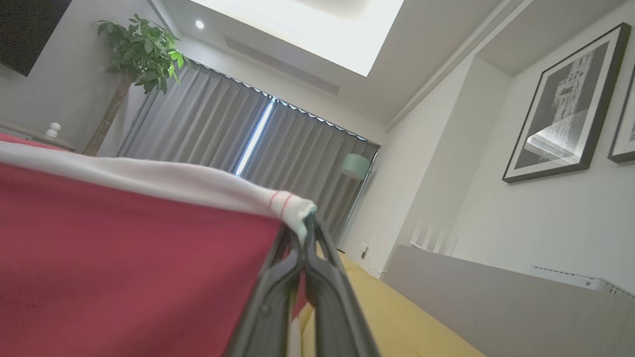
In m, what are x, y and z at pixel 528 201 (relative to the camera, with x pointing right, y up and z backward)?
(0.884, -0.100, -1.240)

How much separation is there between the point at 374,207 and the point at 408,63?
128.7 centimetres

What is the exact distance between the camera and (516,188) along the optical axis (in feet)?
4.446

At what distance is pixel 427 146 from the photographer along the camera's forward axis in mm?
1972

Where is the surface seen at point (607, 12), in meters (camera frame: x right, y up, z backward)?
(1.298, 0.745, -1.334)

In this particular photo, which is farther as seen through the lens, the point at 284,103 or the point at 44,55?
the point at 284,103

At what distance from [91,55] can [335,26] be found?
2301mm

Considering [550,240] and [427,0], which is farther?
[427,0]

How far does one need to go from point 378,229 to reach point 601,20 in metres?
1.577

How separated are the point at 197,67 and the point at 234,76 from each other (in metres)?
0.517

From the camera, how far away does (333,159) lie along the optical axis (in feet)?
12.301

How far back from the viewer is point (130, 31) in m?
2.728

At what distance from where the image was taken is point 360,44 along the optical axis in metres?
2.608

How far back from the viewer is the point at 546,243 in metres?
1.049

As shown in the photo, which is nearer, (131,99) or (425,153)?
(425,153)

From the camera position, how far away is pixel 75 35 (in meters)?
2.418

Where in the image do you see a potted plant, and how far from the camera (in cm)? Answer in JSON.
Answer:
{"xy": [142, 54], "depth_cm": 276.3}

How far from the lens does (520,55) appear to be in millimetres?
1764
